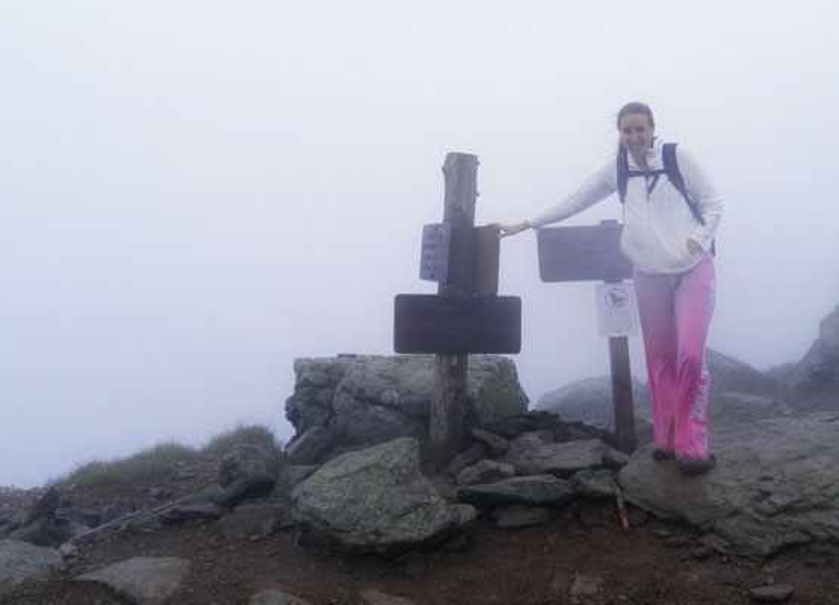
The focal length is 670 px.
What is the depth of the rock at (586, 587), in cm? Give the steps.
Endpoints: (569, 589), (603, 589)
True size ≈ 24.7 cm
Size in the image = 603 - 569 = 34 px
Distance from the camera = focal length · true size / size in the image = 670 · 24.7 / 34 = 486.7 cm
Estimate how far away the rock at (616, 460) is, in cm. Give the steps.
Endpoints: (603, 454), (627, 464)
True size ≈ 25.2 cm
Size in the image = √((627 - 603)² + (464 - 454)²) = 26 px
Distance from the camera = focal length · true size / size in the image = 670 · 25.2 / 26 = 649.4 cm
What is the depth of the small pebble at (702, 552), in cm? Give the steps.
Endpoints: (691, 556), (715, 549)
True size ≈ 18.5 cm
Size in the image = √((715 - 691)² + (556 - 549)²) = 25 px
Distance from the camera = focal length · true size / size in the image = 670 · 18.5 / 25 = 495.8 cm
